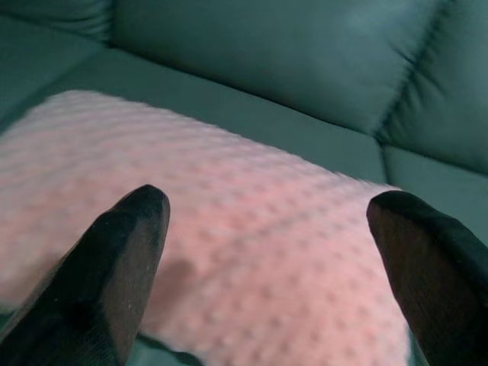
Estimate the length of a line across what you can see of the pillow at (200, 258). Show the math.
Physical size ≈ 19.2 cm
Opposite edges: (173, 347), (238, 136)
Size in pixels = √((238 - 173)² + (347 - 136)²) = 221 px
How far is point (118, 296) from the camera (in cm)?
6.6
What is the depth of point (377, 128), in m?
0.571
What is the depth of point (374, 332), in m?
0.219
